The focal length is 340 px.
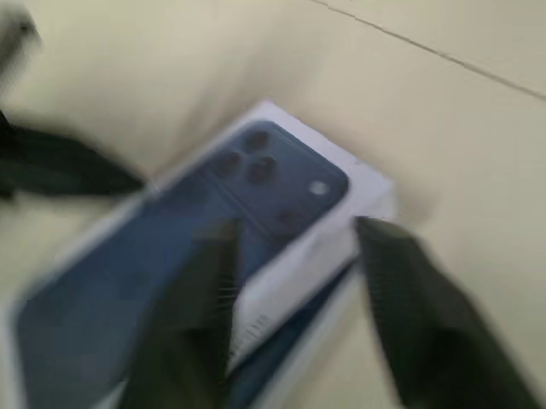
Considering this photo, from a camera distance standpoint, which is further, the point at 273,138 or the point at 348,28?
the point at 348,28

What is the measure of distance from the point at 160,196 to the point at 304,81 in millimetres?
123

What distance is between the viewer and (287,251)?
13.4 centimetres

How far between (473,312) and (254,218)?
95 mm

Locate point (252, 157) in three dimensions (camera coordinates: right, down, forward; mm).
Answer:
(-8, -23, 167)

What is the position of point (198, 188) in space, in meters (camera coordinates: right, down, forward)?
(-0.034, -0.008, 0.165)

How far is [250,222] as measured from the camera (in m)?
0.147

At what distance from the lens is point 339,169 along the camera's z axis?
15.0cm

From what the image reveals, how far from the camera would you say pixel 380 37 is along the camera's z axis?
0.222 metres

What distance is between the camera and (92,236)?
164 mm

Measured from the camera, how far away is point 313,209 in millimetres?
142

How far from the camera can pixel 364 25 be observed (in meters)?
0.230

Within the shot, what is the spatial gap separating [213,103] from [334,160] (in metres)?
0.116

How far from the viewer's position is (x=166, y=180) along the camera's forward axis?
171 millimetres

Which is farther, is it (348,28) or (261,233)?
(348,28)

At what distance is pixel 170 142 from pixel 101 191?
0.098 meters

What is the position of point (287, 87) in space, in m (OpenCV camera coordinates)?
(0.012, -0.078, 0.224)

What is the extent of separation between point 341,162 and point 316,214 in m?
0.029

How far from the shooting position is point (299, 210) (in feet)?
0.472

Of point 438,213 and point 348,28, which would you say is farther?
point 348,28

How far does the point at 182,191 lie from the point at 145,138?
88 mm
